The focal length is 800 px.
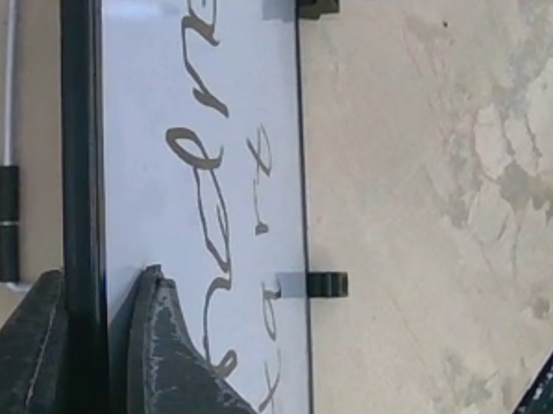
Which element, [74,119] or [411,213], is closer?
[74,119]

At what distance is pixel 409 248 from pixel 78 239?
36.3cm

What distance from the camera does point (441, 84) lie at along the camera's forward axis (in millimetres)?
485

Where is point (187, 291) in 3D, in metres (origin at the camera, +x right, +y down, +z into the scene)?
(-0.019, 0.018, 0.169)

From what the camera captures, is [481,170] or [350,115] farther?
[481,170]

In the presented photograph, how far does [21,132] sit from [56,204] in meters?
0.038

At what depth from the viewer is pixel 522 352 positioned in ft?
1.650

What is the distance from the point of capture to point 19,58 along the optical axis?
0.365 meters

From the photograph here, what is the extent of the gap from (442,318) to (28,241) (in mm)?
242

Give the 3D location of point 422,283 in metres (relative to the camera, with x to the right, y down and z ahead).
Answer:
(0.080, 0.043, 0.471)

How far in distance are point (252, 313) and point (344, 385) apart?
0.743 feet

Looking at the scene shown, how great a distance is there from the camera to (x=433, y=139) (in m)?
0.480

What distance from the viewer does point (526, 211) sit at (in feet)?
1.673

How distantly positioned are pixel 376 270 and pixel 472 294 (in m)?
0.067

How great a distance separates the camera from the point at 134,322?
119mm

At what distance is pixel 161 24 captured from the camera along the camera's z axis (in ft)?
0.512

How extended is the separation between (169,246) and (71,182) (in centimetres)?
3.8

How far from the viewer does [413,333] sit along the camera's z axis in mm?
467

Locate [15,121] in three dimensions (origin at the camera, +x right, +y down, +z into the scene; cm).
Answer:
(-12.4, -4.1, 36.3)

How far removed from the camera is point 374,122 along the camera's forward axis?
0.461 m

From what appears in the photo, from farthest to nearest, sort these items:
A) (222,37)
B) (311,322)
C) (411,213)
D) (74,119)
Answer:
(411,213)
(311,322)
(222,37)
(74,119)

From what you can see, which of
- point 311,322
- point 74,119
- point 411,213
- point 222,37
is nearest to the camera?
point 74,119
